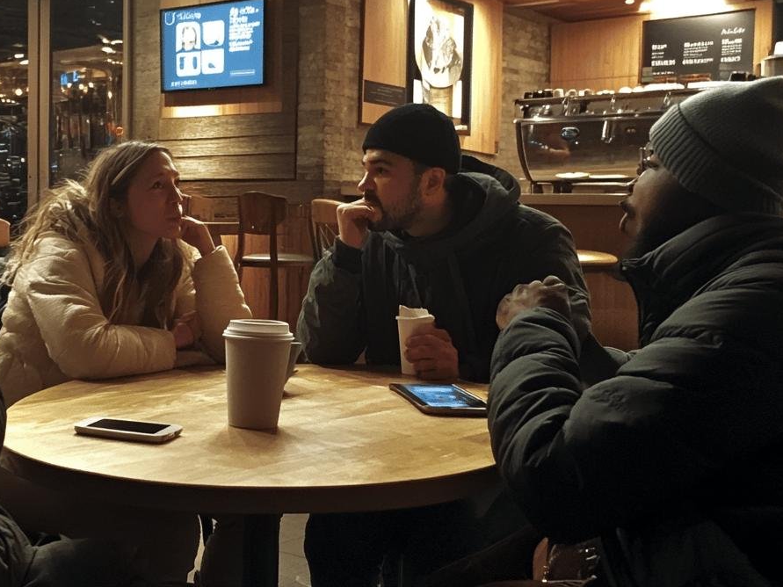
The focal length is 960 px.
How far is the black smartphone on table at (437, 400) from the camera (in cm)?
180.6
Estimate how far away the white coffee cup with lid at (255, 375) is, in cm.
155.5
